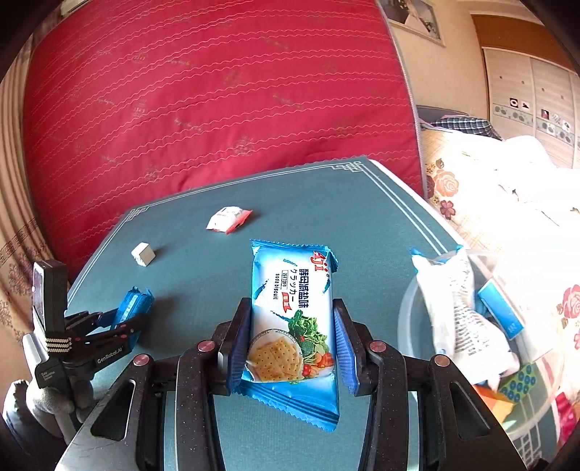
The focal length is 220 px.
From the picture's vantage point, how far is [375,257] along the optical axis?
0.289 m

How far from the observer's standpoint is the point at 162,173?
2.041 feet

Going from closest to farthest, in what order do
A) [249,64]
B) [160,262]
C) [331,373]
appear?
[331,373]
[160,262]
[249,64]

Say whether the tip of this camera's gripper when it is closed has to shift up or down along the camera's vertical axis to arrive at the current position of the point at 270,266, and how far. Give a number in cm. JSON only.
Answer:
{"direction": "up", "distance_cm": 2.4}

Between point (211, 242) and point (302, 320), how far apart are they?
308mm

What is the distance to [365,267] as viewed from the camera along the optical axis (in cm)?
27.8

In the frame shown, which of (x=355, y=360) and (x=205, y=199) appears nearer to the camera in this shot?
(x=355, y=360)

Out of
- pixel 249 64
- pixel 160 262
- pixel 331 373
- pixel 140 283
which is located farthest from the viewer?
pixel 249 64

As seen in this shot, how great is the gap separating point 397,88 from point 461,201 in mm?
522

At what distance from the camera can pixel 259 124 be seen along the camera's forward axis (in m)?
0.608

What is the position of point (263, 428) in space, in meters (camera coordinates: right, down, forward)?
(-0.023, 0.156, 0.144)

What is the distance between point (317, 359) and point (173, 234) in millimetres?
423

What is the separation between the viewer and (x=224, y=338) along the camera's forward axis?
8.3 centimetres

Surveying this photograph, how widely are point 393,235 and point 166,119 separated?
0.705 meters

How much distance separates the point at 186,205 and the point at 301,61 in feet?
1.915

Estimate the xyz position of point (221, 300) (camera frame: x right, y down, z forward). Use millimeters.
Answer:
(-87, 70, 271)

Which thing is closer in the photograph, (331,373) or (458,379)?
(458,379)

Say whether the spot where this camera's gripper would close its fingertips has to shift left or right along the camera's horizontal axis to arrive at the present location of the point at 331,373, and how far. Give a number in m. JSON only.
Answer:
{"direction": "right", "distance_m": 0.018}

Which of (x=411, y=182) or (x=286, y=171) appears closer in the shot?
(x=286, y=171)

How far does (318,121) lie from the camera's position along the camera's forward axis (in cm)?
61.8

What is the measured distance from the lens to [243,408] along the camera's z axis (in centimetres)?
16.1

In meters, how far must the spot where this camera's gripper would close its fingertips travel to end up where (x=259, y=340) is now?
0.033

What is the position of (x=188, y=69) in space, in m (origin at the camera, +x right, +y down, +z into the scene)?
(-0.318, -0.553, 0.481)

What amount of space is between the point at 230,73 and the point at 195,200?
1.388 feet

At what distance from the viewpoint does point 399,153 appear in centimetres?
67.7

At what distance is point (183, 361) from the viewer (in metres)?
0.066

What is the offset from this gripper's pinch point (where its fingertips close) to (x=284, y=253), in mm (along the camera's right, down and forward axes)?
(-5, -32, 5)
